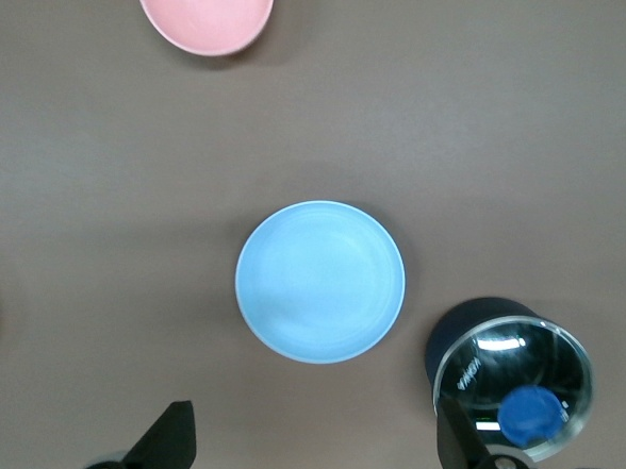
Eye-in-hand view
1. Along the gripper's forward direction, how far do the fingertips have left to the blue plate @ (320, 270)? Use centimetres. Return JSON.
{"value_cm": 34.4}
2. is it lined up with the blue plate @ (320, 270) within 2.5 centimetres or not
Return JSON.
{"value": true}
